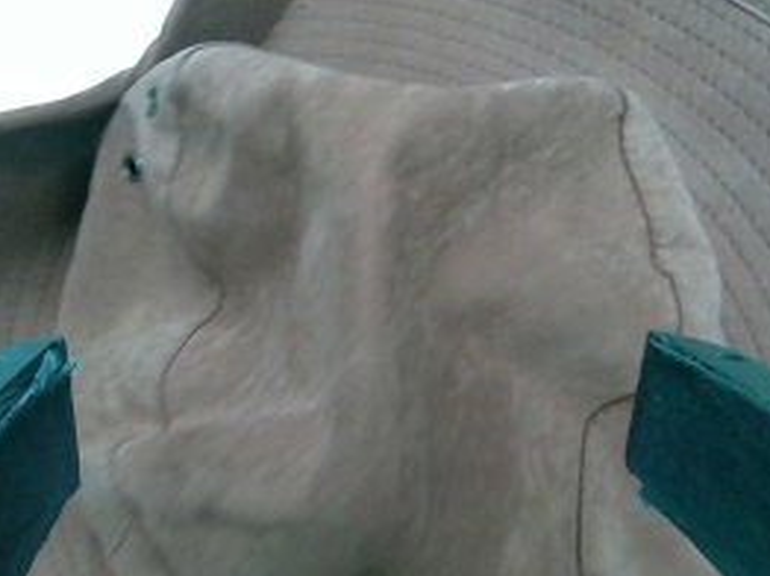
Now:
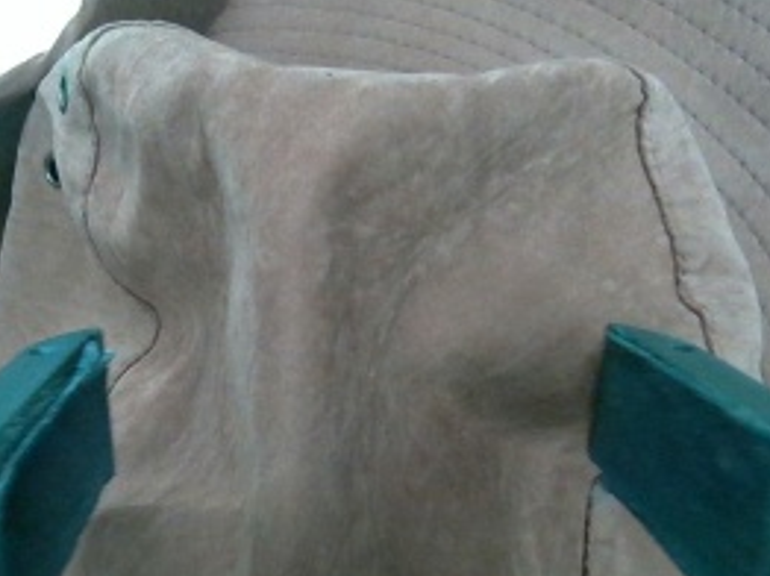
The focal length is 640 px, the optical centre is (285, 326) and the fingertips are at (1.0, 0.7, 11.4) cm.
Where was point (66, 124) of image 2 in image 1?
[153, 126]
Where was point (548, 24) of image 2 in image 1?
[547, 56]
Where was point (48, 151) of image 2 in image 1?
[128, 151]
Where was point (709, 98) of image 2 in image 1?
[685, 119]
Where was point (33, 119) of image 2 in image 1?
[116, 124]
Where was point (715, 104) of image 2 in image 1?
[690, 124]
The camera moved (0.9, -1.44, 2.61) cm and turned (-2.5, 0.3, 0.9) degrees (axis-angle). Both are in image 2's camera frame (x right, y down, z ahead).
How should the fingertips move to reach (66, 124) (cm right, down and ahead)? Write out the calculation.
In image 1: (153, 126)
Lens distortion: small
Corrected for the turn = (153, 126) rotated by (2.5, -0.3, -0.9) degrees = (144, 97)
Parallax in x = 144 − 66 = 78 px
Pixels from centre = 144 − 285 = -141 px
Depth = (focal length × move right − pixels from centre × move ahead) / parallax = (640 × 0.9 − (-141) × 2.61) / 78 = (576 − (-368.01)) / 78 = 944.01 / 78 = 12.1 cm
Right of the camera = (x − centre x) × depth / focal length = (66 − 285) × 12.1 / 640 = -4.1 cm
Down from the camera = (y − centre y) × depth / focal length = (124 − 326) × 12.1 / 640 = -3.8 cm
From the fingertips = (right, down, depth) − fingertips = (-4.1, -3.8, 12.1) − (1.0, 0.7, 11.4) = (-5.1, -4.5, 0.7) cm
Between the fingers? no
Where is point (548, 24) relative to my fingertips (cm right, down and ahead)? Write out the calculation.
In image 1: (547, 56)
Lens distortion: small
Corrected for the turn = (547, 56) rotated by (2.5, -0.3, -0.9) degrees = (544, 19)
Parallax in y = 19 − 24 = -5 px, too small to triangulate
Depth ≈ 19.0 cm
Right of the camera = (x − centre x) × depth / focal length = (548 − 285) × 19.0 / 640 = 7.8 cm
Down from the camera = (y − centre y) × depth / focal length = (24 − 326) × 19.0 / 640 = -9.0 cm
From the fingertips = (right, down, depth) − fingertips = (7.8, -9.0, 19.0) − (1.0, 0.7, 11.4) = (6.8, -9.7, 7.6) cm
Between the fingers? no
